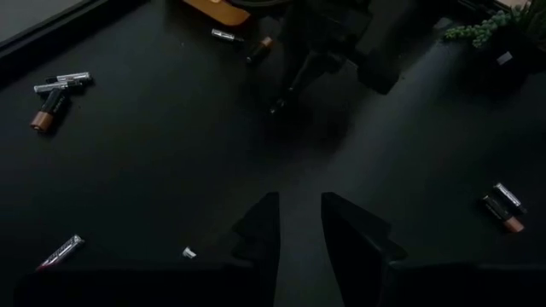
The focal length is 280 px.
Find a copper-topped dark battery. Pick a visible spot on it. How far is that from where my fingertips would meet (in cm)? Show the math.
Where the fingertips would meet: pixel (300, 204), depth ≈ 11.0 cm
Copper-topped dark battery: pixel (55, 101), depth ≈ 28.8 cm
Forward = object depth − fingertip depth = 28.8 − 11.0 = 17.8 cm
Right of the fingertips ≈ -24.1 cm
Down from the fingertips ≈ -7.6 cm
Distance = √(forward² + right² + down²) = √(17.8² + (-24.1)² + (-7.6)²) = 30.9 cm
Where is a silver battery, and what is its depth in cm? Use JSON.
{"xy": [77, 241], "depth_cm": 23.8}
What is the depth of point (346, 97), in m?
0.37
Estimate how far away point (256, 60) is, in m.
0.37
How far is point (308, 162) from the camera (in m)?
0.32
